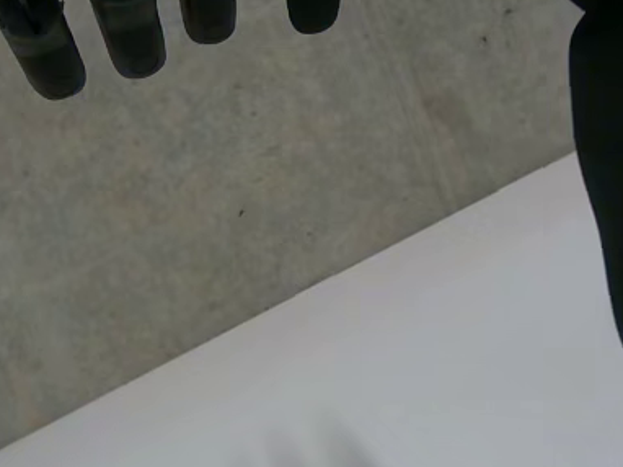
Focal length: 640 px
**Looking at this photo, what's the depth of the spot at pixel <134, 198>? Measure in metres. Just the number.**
0.621

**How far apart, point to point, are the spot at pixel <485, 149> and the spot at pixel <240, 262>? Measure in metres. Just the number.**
0.289

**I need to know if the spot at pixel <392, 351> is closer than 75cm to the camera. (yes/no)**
Yes

